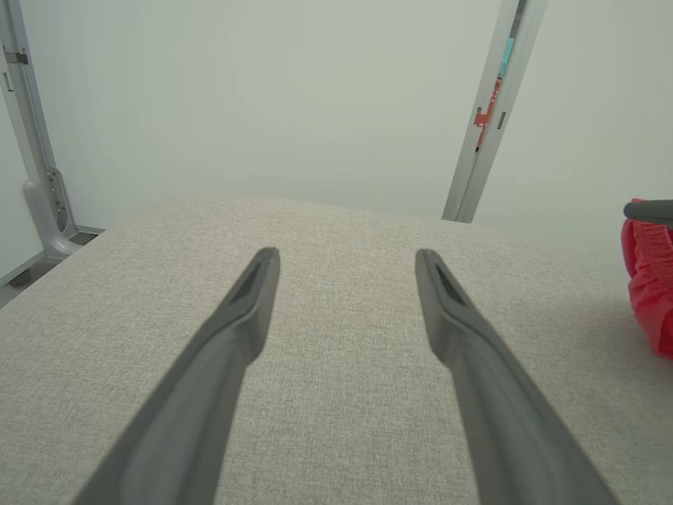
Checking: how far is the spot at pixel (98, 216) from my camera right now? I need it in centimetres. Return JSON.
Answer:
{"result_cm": 90.4}
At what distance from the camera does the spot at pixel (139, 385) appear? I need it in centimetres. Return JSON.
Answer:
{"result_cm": 22.6}
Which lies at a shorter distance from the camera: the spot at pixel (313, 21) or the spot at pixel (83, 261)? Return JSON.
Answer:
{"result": "spot at pixel (83, 261)"}
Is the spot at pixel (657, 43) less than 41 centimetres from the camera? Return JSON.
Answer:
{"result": false}
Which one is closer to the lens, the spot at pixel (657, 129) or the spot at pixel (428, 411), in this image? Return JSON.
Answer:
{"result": "spot at pixel (428, 411)"}
